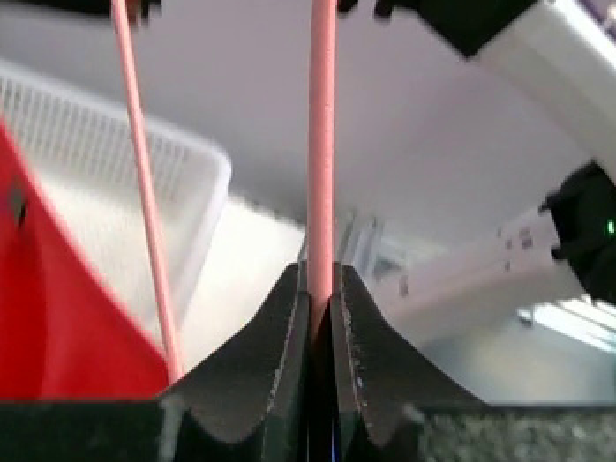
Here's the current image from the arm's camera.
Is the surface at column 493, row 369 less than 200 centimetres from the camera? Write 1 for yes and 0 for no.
1
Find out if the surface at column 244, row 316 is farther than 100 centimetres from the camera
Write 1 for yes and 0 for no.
0
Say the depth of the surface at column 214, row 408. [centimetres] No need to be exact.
8 centimetres
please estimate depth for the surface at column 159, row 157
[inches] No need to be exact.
30 inches
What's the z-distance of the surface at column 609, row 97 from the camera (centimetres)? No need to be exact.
39 centimetres
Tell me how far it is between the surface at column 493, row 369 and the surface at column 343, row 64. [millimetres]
406 millimetres
